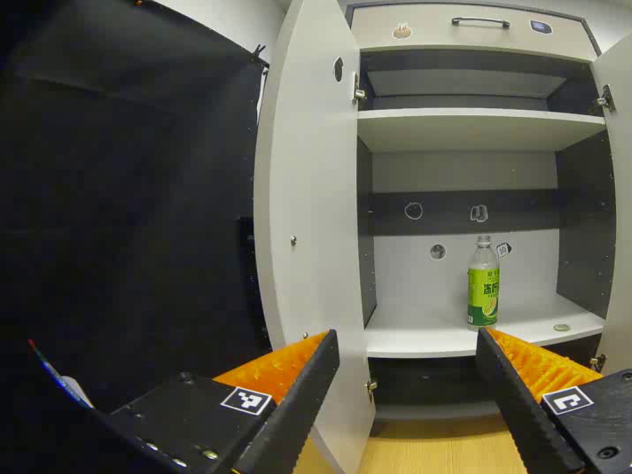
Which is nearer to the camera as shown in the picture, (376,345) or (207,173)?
(376,345)

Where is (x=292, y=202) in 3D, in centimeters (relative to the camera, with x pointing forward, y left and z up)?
(24.2, 2.0, 3.2)

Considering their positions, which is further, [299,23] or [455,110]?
[455,110]

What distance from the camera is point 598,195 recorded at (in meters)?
0.356

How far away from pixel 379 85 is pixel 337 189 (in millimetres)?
420

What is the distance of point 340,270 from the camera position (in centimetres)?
36.9

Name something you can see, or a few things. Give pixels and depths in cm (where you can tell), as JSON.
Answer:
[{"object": "cabinet", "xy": [464, 130], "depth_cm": 45.9}, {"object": "bottle", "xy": [484, 283], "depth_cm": 46.6}, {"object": "wooden counter", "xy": [420, 461]}]

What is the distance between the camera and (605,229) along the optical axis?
1.113ft

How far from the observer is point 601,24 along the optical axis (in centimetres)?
57.3

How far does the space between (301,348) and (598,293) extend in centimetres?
61.8

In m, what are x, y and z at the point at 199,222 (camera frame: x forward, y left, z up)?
(0.922, 0.404, 0.042)

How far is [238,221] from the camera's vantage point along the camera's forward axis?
3.547 ft

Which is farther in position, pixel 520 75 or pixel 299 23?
pixel 520 75

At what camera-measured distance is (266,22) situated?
1.430 m

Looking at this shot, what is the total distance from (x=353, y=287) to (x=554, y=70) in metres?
0.639

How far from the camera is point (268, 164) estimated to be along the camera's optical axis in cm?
20.3

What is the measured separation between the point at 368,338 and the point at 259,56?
4.236ft

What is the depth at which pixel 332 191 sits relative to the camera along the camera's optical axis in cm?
34.1
